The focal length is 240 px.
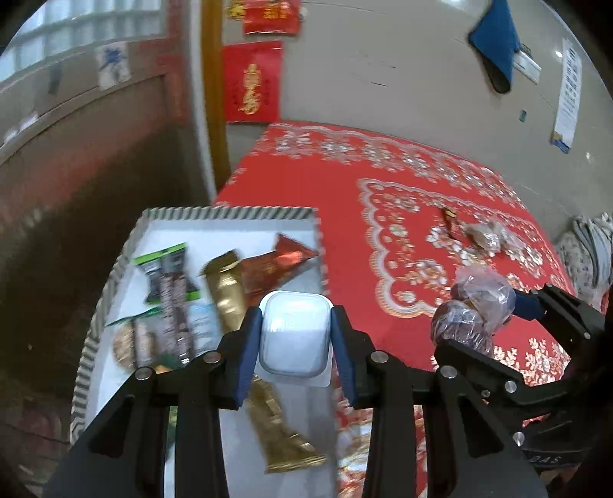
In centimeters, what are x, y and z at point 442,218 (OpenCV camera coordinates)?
(26.4, -5.9, 36.2)

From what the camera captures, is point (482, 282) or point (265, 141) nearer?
point (482, 282)

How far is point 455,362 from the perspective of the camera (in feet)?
0.299

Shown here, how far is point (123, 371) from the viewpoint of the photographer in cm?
16.3

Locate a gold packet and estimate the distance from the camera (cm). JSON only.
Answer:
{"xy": [226, 291], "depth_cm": 17.1}

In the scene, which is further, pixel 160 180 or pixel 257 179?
pixel 160 180

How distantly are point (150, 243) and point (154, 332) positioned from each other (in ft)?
0.452

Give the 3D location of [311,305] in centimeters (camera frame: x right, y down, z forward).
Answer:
(0.8, 2.7, 11.7)

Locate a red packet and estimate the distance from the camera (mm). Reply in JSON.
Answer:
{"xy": [276, 262], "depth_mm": 227}

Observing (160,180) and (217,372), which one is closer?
(217,372)

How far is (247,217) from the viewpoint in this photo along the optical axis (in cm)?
28.3

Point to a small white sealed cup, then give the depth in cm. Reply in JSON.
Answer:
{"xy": [294, 332], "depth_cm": 11.1}

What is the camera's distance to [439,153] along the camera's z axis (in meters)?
0.596

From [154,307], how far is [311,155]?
0.413 meters

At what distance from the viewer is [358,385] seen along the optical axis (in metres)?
0.067

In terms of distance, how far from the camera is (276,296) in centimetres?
12.0

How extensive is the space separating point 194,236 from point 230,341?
228 millimetres

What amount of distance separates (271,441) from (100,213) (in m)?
0.427

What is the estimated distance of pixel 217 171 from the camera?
733mm

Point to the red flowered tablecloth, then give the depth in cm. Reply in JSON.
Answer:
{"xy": [345, 199], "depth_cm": 36.8}

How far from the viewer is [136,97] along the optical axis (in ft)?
1.035
